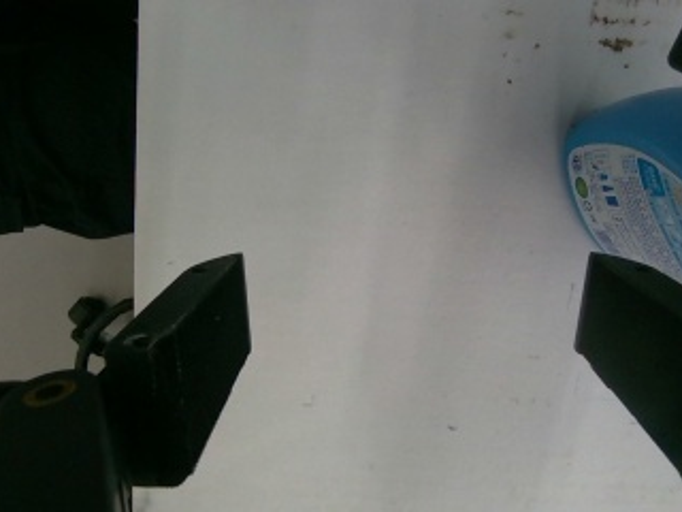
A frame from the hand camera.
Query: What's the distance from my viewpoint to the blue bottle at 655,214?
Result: About 16.6cm
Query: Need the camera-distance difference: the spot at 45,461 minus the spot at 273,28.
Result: About -17.8cm
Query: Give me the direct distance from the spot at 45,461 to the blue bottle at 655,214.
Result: About 19.2cm
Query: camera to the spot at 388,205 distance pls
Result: About 24.3cm
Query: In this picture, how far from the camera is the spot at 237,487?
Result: About 27.6cm
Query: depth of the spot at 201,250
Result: About 25.4cm
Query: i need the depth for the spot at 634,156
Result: About 16.5cm
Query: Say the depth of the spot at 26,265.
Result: About 100.6cm
